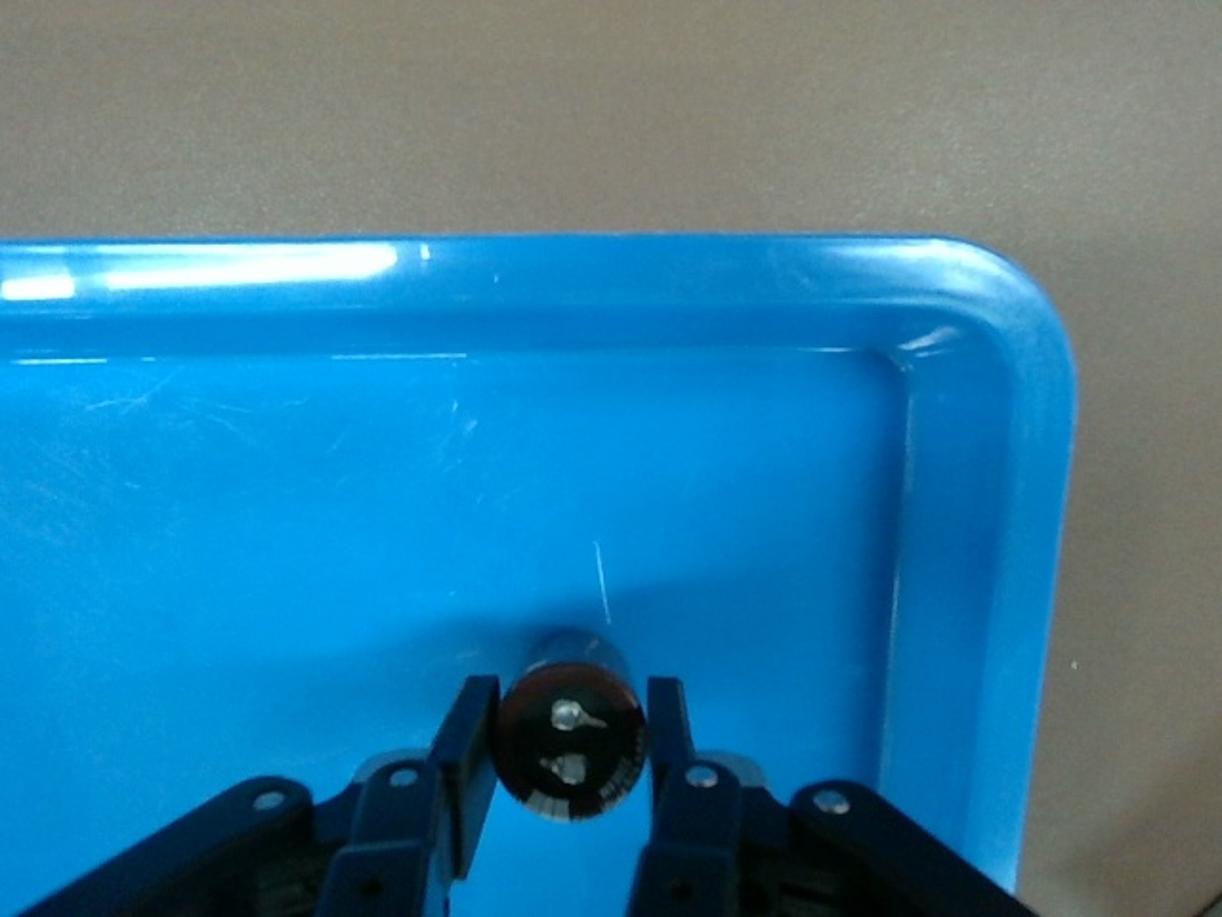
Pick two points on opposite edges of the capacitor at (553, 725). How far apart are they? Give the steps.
True size ≈ 2.8 cm
Edge pixels: (497, 725), (644, 725)
Apparent size = 644 - 497 = 147 px
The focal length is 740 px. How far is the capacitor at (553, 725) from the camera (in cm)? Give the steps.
Depth = focal length * true size / apparent size = 740 * 2.8 / 147 = 14.1 cm
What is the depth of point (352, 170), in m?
0.166
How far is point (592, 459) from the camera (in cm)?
18.2
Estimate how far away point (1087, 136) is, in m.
0.178
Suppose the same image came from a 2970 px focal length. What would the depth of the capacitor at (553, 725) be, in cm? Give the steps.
Depth = focal length * true size / apparent size = 2970 * 2.8 / 147 = 56.6 cm
